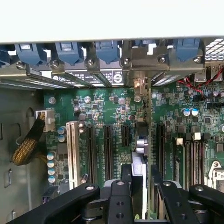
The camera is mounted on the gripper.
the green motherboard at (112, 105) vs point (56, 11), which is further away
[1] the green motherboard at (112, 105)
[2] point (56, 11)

[1]

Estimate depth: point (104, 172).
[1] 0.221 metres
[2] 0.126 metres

[1]

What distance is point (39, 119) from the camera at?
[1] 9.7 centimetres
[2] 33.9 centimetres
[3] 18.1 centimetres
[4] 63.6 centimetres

[3]

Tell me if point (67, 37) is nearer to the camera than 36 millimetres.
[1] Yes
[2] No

[2]

